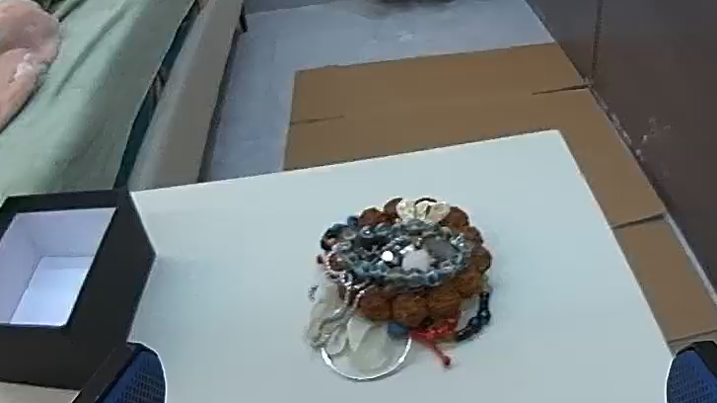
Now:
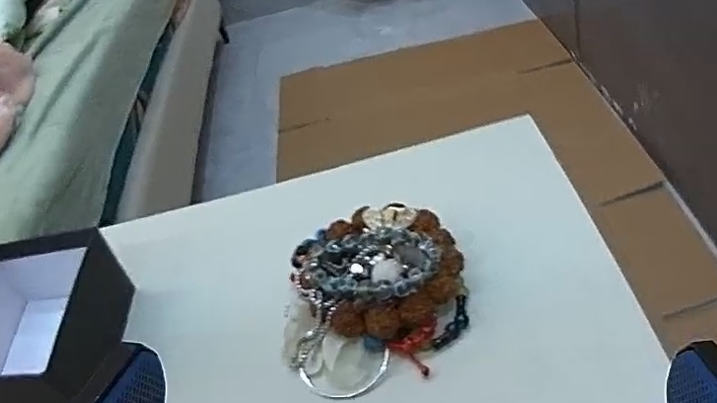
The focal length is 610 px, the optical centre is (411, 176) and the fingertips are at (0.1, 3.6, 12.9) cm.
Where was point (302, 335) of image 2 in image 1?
[327, 315]
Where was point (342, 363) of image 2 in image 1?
[366, 346]
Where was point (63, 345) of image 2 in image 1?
[86, 300]
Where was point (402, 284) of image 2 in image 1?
[434, 274]
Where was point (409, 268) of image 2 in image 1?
[439, 260]
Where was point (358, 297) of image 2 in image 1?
[389, 283]
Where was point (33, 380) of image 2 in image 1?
[50, 332]
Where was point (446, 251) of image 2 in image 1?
[476, 248]
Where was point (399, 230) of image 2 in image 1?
[431, 224]
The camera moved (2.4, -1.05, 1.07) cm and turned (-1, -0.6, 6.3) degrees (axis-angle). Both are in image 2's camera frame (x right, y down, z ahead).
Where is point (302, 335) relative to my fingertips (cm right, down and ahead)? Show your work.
Same point in image 1: (327, 315)
Lens distortion: small
With the camera's turn undone = (327, 315) rotated by (1, 0.6, -6.3) degrees = (349, 312)
Shift in x = 349 - 302 = 47 px
Pixels from centre = 349 - 411 = -62 px
Depth = (focal length * move right - pixels from centre * move ahead) / shift = (610 * 2.4 - (-62) * 1.07) / 47 = (1464 - (-66.34)) / 47 = 1530.34 / 47 = 32.6 cm
Right of the camera: about -6.0 cm
Down from the camera: about 8.8 cm
From the fingertips = (right, down, depth) - fingertips = (-6.0, 8.8, 32.6) - (0.1, 3.6, 12.9) = (-6.1, 5.2, 19.7) cm
Would closing now pinch that exact spot? no
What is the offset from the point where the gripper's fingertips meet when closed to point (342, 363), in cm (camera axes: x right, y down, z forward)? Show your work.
Same point in image 1: (366, 346)
Lens distortion: small
With the camera's turn undone = (366, 346) rotated by (1, 0.6, -6.3) degrees = (391, 338)
Shift in x = 391 - 342 = 49 px
Pixels from centre = 391 - 411 = -20 px
Depth = (focal length * move right - pixels from centre * move ahead) / shift = (610 * 2.4 - (-20) * 1.07) / 49 = (1464 - (-21.4)) / 49 = 1485.4 / 49 = 30.3 cm
Right of the camera: about -3.5 cm
Down from the camera: about 9.6 cm
From the fingertips = (right, down, depth) - fingertips = (-3.5, 9.6, 30.3) - (0.1, 3.6, 12.9) = (-3.6, 6.0, 17.4) cm
Would closing now pinch that exact spot? no
